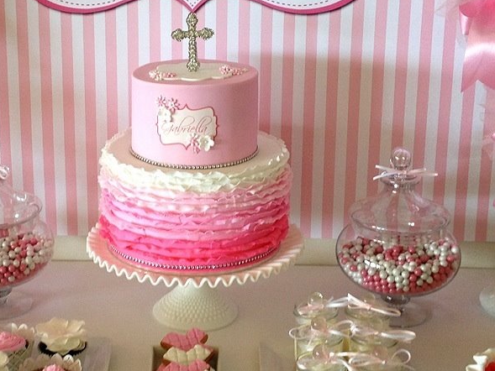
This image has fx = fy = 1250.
Prompt: What's the depth to the white pedestal cake stand? A rough figure will do.
Response: Somewhere near 1.5 m.

Prompt: the depth at the glass apothecary jar near column 398, row 241? A rough figure will do.
Response: About 1.5 m from the camera.

Prompt: In this picture, how far from the camera is the two-tier cake? A rough figure will do.
Response: It's 1.4 m away.

Prompt: is the point at column 437, row 120 more distant from the lens than the point at column 320, row 309
Answer yes or no.
Response: yes

Prompt: Tell me the distance between the point at column 294, row 16 and the point at column 437, row 120. A rough figure will do.
Response: My estimate is 0.2 m.

Prompt: Measure the two-tier cake near column 193, row 169 to the glass apothecary jar near column 398, row 241, straight line. A rough figure will do.
Response: approx 0.3 m

Prompt: In this photo, does the point at column 255, row 235 lie less than 1 m from the point the shot was taken from? Answer yes or no.
Response: no

Prompt: Tell me the distance from the viewpoint to the point at column 294, row 16. A rough figure will do.
Response: About 1.6 m from the camera.

